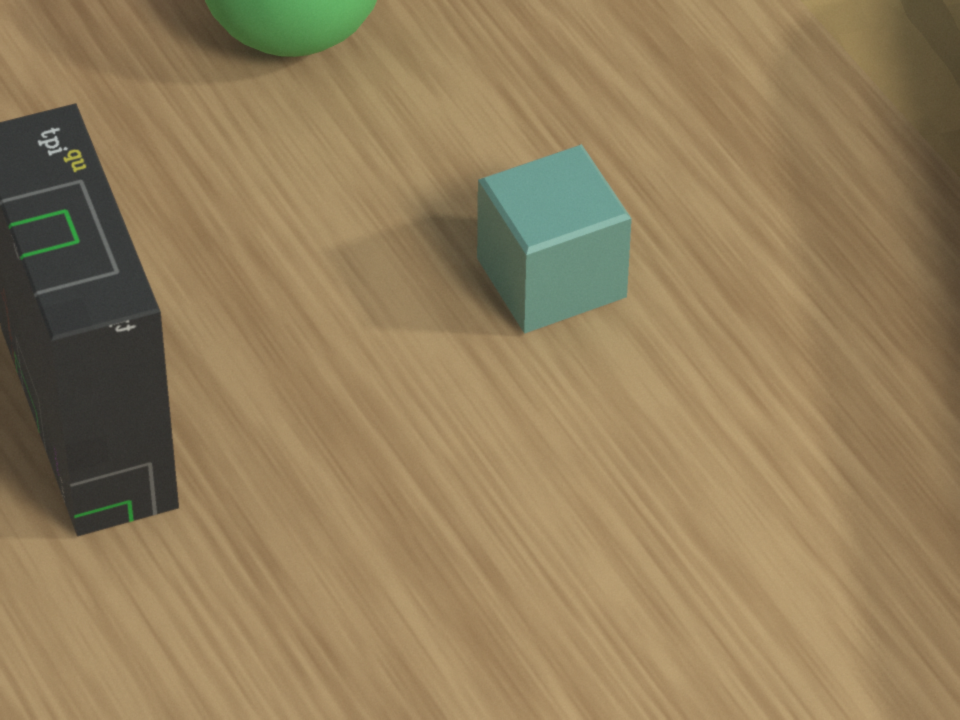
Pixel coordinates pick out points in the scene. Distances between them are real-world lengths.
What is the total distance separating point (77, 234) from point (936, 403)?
0.247m

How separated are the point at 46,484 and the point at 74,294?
85 millimetres

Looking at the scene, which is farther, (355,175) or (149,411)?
(355,175)

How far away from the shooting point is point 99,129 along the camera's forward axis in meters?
1.069

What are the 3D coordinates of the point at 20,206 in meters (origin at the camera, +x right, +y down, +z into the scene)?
(-0.120, -0.040, 0.936)

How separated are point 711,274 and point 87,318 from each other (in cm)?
20.7

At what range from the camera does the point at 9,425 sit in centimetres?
99.6

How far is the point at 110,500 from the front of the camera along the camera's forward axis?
963 millimetres

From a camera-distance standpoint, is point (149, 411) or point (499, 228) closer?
point (149, 411)

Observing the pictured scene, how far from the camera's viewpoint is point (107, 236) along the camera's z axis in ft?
3.048

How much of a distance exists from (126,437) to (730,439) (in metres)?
0.170

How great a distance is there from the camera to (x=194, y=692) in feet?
3.078

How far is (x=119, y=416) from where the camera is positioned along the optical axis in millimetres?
939

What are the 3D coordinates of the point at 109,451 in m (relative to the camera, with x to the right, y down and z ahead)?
(-0.098, 0.024, 0.948)

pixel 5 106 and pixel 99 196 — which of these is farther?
pixel 5 106

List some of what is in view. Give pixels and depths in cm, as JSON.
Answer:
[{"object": "box", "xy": [82, 325], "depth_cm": 90.9}]

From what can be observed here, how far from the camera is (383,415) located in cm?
99.9

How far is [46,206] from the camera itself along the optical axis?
0.936m
